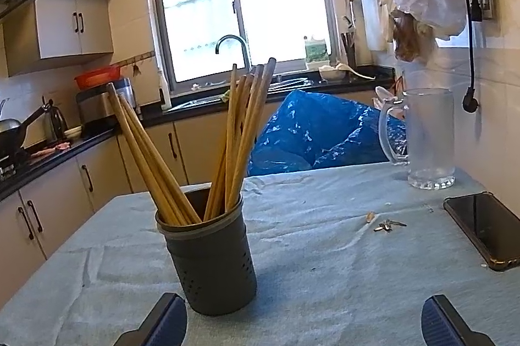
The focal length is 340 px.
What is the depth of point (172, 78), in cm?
207.8
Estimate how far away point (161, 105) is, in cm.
191.3
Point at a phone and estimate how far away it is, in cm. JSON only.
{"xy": [503, 240], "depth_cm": 33.3}
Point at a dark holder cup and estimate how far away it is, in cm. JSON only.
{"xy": [210, 255], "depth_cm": 27.6}
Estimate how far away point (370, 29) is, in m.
1.60
